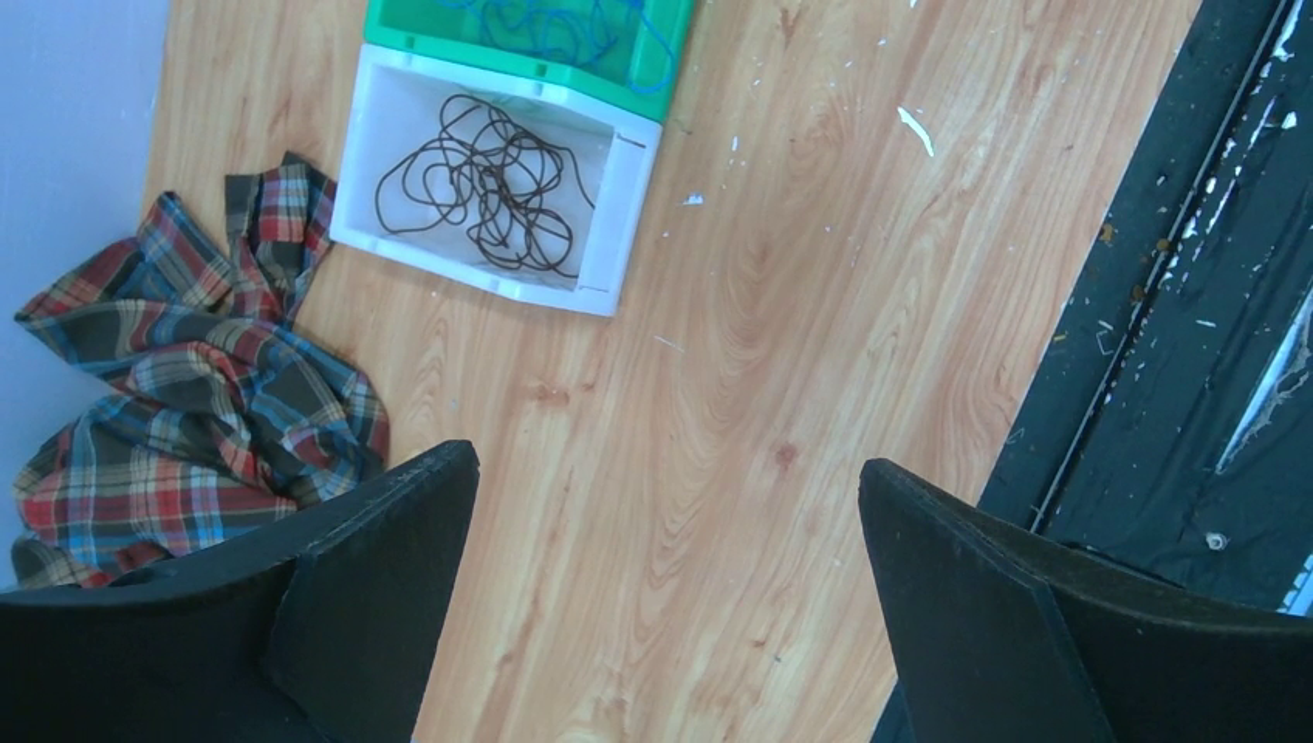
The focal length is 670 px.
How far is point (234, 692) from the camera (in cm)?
6.8
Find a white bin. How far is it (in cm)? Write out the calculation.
Pixel: (407, 84)
Endpoints: (344, 150), (638, 215)
Size in the image = sqrt((638 - 344)**2 + (215 - 150)**2) = 301 px
True size ~ 18.7 cm
Depth = focal length * true size / size in the image = 670 * 18.7 / 301 = 41.6 cm
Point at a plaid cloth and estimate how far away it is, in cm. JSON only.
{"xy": [234, 432], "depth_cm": 51.7}
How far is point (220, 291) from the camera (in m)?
0.542
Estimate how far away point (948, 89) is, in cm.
37.6
